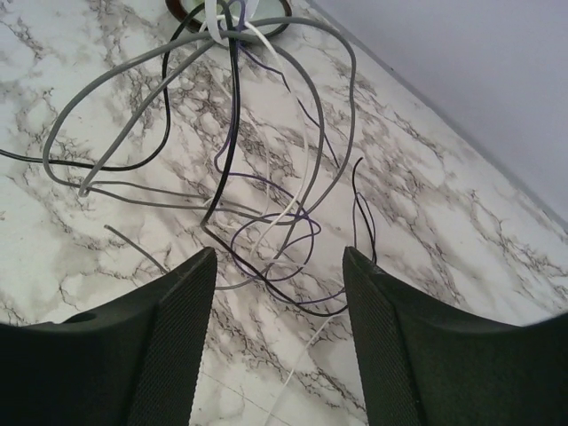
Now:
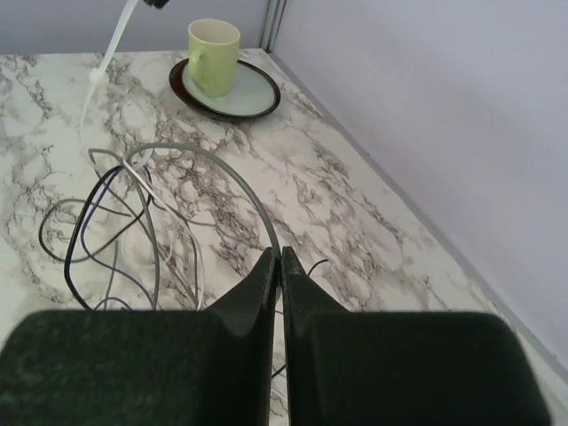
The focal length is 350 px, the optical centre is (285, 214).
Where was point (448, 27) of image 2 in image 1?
out of view
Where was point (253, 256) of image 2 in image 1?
[290, 185]
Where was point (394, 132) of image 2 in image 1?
[422, 39]
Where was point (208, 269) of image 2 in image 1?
[245, 202]
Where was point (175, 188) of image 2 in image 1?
[194, 121]
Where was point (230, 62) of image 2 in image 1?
out of view
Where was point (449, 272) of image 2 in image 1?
[495, 183]
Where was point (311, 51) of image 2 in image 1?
out of view
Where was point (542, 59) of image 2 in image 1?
out of view
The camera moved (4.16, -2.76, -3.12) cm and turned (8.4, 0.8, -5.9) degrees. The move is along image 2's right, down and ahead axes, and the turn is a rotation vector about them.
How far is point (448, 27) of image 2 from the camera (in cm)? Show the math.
Match in image 1: out of view, so can't triangulate
Estimated depth ≈ 51.1 cm
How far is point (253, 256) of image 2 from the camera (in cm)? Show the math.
Match in image 1: (290, 185)
Lens distortion: small
With the camera's turn undone = (290, 185) rotated by (-8.4, -0.8, 5.9) degrees = (285, 237)
Disparity in x = 285 - 253 = 32 px
Pixels from centre = 285 - 285 = 0 px
Depth = (focal length · move right - pixels from centre · move ahead) / disparity = (350 · 4.16 - 0 · (-3.12)) / 32 = (1456 - 0) / 32 = 1456 / 32 = 45.5 cm
